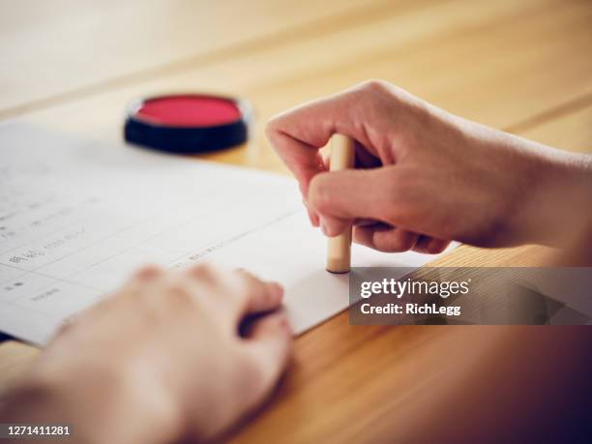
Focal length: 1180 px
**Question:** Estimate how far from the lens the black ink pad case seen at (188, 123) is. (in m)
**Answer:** 0.641

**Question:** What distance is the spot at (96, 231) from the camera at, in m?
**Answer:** 0.524

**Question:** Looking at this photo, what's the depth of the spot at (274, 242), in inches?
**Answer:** 20.4

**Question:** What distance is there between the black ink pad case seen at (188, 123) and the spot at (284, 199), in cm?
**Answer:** 10.1

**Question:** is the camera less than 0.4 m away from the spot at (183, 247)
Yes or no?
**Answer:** no

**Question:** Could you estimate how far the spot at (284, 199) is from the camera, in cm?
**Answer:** 56.7

